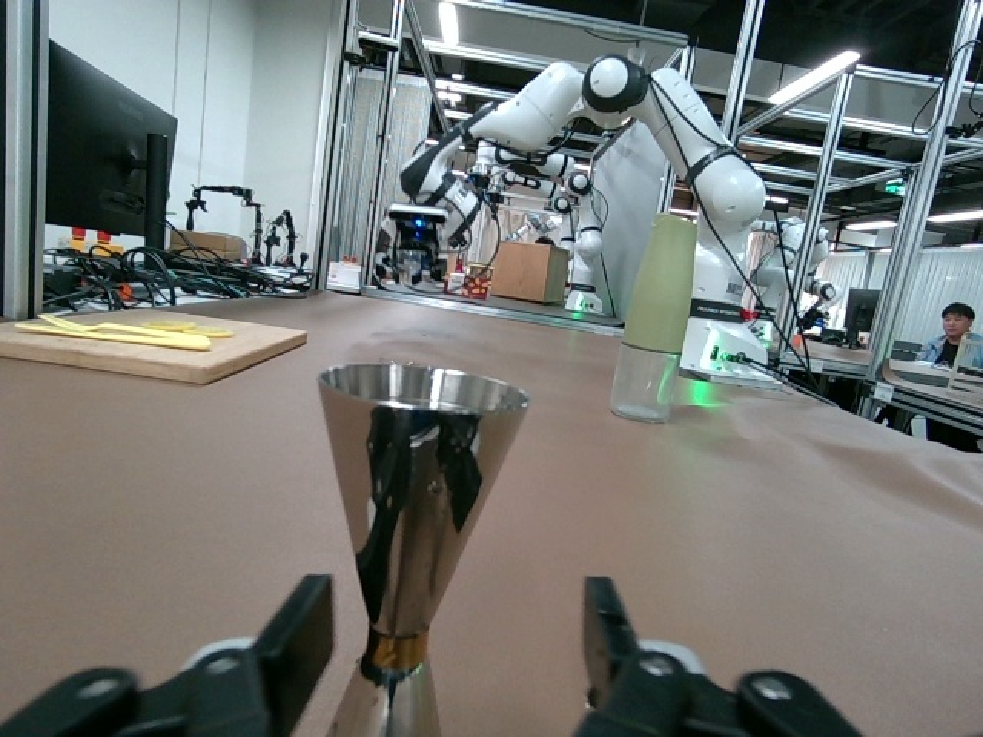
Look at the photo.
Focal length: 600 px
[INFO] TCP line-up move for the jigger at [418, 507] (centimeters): left: 0.4, up: 4.2
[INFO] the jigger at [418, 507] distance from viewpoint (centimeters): 11.3
